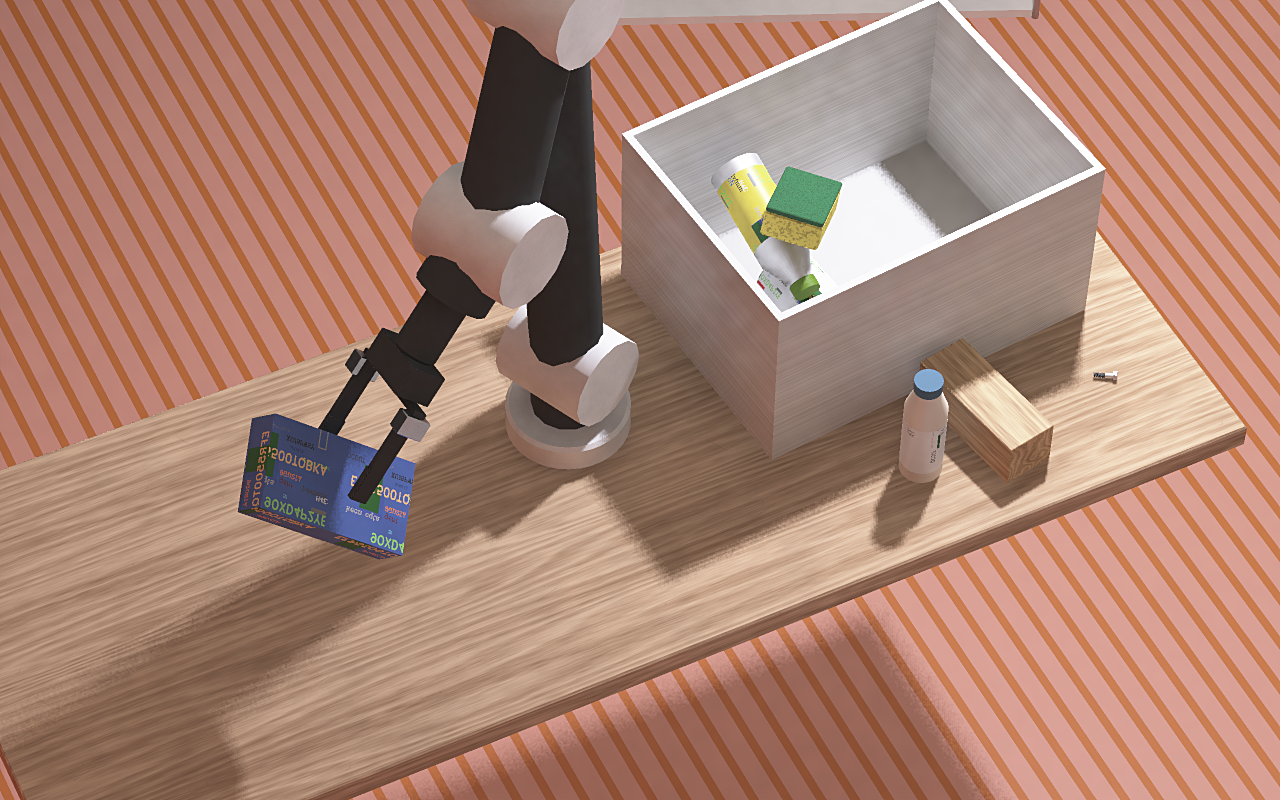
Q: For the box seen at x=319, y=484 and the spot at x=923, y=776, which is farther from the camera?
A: The spot at x=923, y=776 is further away.
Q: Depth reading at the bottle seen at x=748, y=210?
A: It's about 4.10 m away.
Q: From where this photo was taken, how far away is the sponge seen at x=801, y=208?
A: 4.04 m or so.
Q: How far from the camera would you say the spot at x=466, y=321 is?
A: Somewhere near 4.18 m.
